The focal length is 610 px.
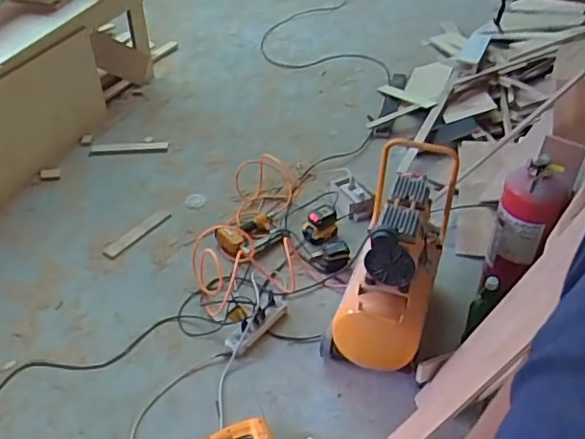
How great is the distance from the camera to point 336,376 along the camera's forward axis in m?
1.732

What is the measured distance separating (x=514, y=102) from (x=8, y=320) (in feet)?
7.215

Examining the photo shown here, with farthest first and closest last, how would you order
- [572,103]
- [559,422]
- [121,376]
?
1. [572,103]
2. [121,376]
3. [559,422]

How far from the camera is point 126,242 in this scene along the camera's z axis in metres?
2.085

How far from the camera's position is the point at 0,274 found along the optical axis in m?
2.004

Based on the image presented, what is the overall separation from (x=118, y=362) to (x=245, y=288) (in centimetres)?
44.0

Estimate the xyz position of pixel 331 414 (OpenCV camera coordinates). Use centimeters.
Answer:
(10.4, 52.4, 162.6)

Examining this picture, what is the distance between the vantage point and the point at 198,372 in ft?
5.703

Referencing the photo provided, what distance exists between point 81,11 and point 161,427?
1754 millimetres

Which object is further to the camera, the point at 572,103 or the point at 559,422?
the point at 572,103

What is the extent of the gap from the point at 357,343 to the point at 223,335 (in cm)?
44.8

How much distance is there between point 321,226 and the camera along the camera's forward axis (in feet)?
7.056

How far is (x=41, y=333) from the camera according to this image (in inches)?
71.78

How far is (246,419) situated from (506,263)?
32.27 inches

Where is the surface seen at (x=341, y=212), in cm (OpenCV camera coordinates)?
(18.0, -2.6, 220.2)

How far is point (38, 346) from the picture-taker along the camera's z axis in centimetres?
178.5

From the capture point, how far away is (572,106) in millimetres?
1918

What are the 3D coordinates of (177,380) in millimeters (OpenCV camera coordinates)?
(-326, 456, 1719)

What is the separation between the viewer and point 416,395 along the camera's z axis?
1.632m

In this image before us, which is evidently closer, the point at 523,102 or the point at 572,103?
the point at 572,103

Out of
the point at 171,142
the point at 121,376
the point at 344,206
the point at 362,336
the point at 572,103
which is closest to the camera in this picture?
the point at 362,336

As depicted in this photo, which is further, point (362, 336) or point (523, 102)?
point (523, 102)

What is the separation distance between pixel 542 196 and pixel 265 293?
0.892 m
